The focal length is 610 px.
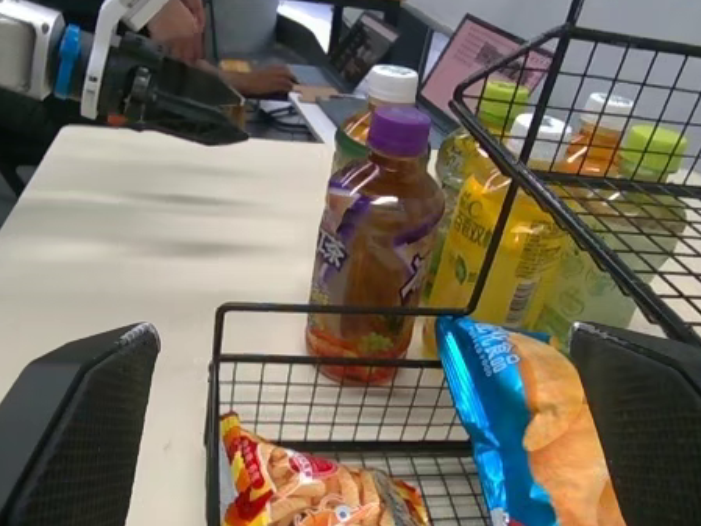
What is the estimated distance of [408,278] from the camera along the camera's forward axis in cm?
32.4

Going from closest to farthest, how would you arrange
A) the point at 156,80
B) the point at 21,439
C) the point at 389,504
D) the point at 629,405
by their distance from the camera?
the point at 21,439 < the point at 629,405 < the point at 389,504 < the point at 156,80

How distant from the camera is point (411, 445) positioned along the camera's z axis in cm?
31.5

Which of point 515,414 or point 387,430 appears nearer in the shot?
point 515,414

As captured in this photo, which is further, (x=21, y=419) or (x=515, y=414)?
(x=515, y=414)

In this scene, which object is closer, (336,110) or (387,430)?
(387,430)

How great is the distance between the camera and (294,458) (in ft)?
0.756

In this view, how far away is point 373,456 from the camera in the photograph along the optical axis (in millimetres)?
309

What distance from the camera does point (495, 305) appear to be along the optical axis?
34.3 cm

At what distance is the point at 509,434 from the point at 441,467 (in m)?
0.080

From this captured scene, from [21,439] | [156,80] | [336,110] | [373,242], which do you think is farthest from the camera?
[336,110]

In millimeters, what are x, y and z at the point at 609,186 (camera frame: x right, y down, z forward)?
(107, -31, 257)

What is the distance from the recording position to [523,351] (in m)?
0.259

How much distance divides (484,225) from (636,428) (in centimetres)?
25.2

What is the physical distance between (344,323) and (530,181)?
0.183m

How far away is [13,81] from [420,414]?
0.342m

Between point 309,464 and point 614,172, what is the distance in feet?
0.776

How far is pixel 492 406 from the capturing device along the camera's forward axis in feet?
0.824

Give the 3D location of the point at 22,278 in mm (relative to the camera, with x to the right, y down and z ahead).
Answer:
(-221, 10, 400)

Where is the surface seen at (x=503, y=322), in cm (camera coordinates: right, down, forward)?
(8.6, 3.4, 34.7)

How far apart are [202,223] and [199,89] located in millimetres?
107

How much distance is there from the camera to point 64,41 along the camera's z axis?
401mm

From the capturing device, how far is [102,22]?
393 millimetres
